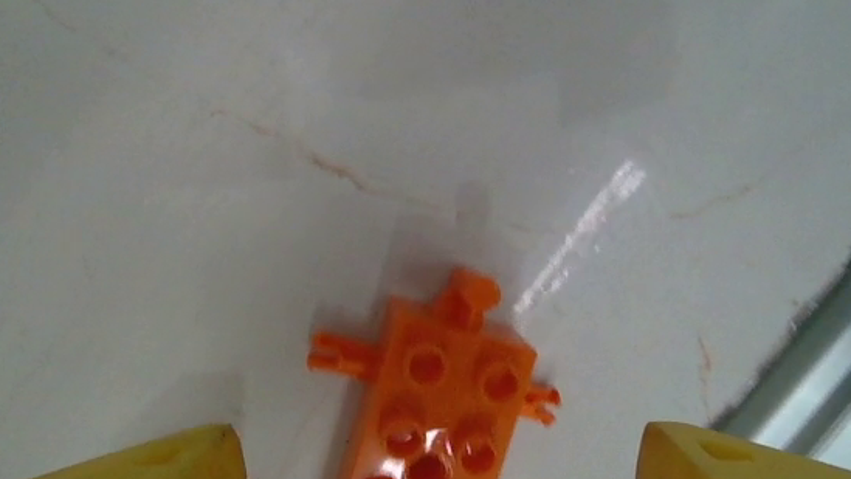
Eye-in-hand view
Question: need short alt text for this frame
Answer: Orange studded brick on pale veined surface

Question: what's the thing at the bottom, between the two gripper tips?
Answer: It's an orange toy brick with round studs and small pegs sticking out.

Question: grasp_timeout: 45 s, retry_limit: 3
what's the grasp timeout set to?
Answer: 45 s

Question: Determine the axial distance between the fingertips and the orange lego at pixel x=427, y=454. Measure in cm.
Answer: 2.5

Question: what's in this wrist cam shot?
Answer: An orange studded toy brick with small pegs sticking out lies on a pale, veined glossy surface, with yellow gripper tips at the bottom corners and a metallic strip at the lower right.

